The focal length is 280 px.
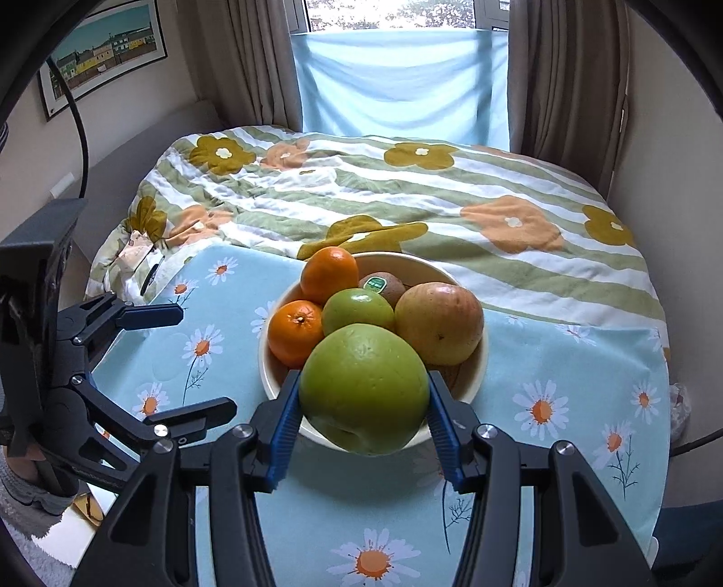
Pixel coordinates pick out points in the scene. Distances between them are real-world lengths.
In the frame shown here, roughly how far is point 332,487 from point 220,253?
1.180 ft

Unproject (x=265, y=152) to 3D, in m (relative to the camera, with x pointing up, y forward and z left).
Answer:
(0.717, 1.074, 0.445)

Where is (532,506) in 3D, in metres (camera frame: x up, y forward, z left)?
(-0.160, 0.149, -0.138)

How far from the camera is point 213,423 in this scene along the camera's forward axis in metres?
0.13

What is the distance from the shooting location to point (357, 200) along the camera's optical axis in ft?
2.51

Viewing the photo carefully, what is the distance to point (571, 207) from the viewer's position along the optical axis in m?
0.66

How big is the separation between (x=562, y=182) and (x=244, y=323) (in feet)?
3.62

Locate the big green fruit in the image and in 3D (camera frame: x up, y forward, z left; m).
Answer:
[363,388], at (-0.026, 0.086, -0.001)

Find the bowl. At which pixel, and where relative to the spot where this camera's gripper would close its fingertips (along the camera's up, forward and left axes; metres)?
(271, 383), offset (-0.025, 0.084, 0.075)

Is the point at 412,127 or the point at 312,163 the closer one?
the point at 312,163

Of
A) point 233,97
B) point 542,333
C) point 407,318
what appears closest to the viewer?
point 407,318

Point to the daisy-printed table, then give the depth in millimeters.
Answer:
(565, 383), 208 millimeters

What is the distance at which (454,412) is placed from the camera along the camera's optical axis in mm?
84

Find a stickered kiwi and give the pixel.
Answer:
(382, 285)

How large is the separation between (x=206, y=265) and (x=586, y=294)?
2.394 ft

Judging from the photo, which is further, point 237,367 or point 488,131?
point 488,131

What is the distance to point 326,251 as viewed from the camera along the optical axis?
0.814ft

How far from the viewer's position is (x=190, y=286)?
352 mm

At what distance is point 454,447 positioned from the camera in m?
0.07

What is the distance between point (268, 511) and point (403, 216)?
2.218 feet

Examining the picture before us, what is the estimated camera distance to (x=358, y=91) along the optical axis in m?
1.11
